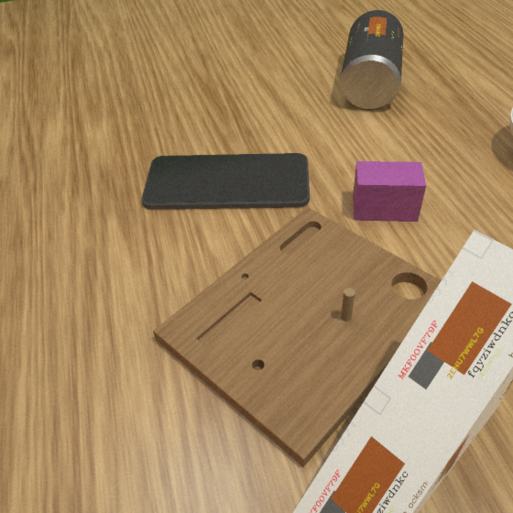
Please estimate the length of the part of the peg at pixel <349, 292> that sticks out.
3.0 centimetres

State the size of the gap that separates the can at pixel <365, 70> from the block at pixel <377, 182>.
14.4 centimetres

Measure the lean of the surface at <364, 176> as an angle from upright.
90°

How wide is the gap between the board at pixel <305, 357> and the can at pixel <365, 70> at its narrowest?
18.4 centimetres

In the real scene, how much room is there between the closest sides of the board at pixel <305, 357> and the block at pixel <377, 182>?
2.3 centimetres

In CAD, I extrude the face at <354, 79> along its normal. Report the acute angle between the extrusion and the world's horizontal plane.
0°

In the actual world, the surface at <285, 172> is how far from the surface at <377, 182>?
10.4 centimetres

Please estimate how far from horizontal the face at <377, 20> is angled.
1°

